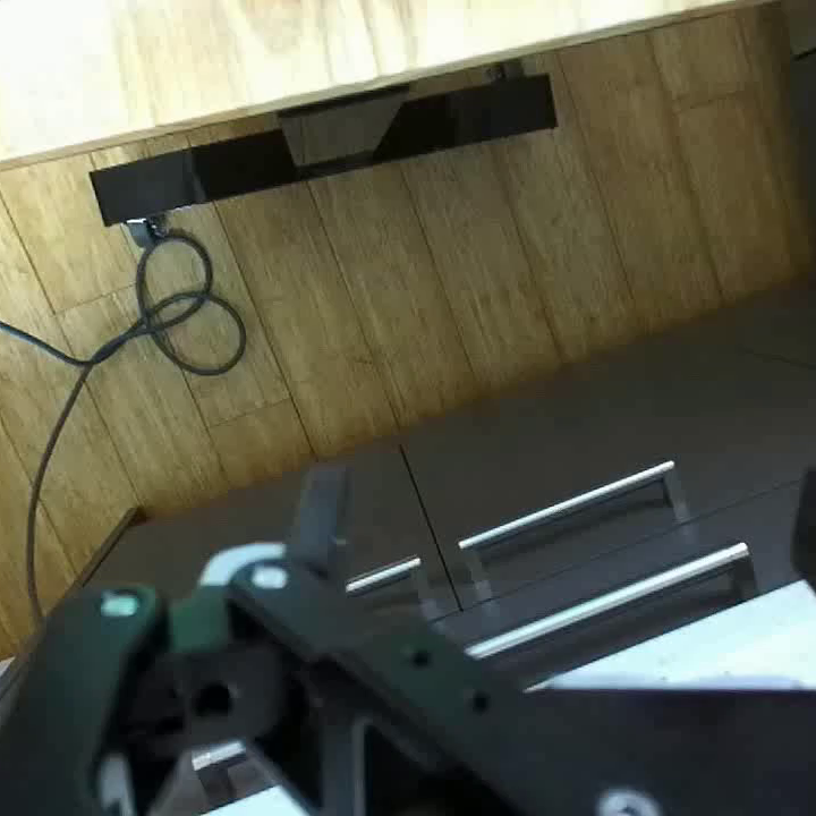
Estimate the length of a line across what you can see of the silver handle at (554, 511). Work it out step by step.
True size ~ 18.2 cm
Endpoints: (459, 548), (675, 465)
Apparent size = sqrt((675 - 459)**2 + (548 - 465)**2) = 231 px
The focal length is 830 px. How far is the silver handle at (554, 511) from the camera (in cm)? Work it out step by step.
Distance from the camera = focal length * true size / apparent size = 830 * 18.2 / 231 = 65.4 cm
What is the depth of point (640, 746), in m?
0.087
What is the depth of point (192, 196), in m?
1.087
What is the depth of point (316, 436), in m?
1.284
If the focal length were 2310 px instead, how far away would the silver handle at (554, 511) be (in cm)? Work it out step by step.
Distance from the camera = focal length * true size / apparent size = 2310 * 18.2 / 231 = 182.0 cm
